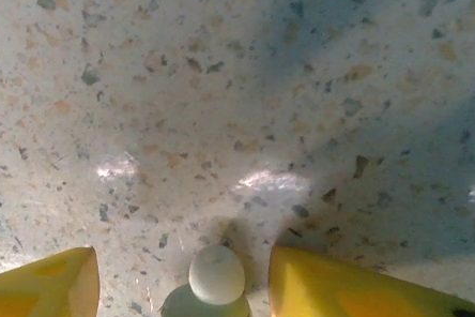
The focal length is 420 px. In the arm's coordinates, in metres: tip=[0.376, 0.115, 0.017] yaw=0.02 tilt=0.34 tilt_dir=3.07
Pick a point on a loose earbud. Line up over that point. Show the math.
Loose earbud: pixel (208, 313)
Where the gripper would land: (183, 269)
Offset right in the image ≈ 0.008 m
Offset up in the image ≈ -0.004 m
Image right, in the arm's axes = (cos(yaw), sin(yaw)) = (cos(0.02), sin(0.02)) = (1.000, 0.020)
Image up, in the arm's axes = (-sin(yaw), cos(yaw)) = (-0.020, 1.000)
Move = offset right × image right + offset up × image up = 0.008 × (1.000, 0.020) + (-0.004) × (-0.020, 1.000) = (0.008, -0.004) m
New position = tip + move = (0.376, 0.115) + (0.008, -0.004) = (0.384, 0.111) m
Distance to move = √(0.008² + (-0.004)²) = 0.009 m
Already lined up (within 0.02 m)? 0.009 < 0.02, so yes
